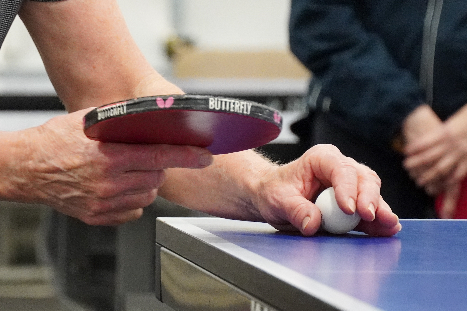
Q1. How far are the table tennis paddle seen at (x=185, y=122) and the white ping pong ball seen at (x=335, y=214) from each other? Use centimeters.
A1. ~17.0 centimeters

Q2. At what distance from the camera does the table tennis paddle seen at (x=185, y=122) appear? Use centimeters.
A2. ~69.2 centimeters

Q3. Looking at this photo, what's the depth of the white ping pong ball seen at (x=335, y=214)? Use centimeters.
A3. ~78.2 centimeters

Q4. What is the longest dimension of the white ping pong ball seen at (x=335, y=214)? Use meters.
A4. ~0.040 meters

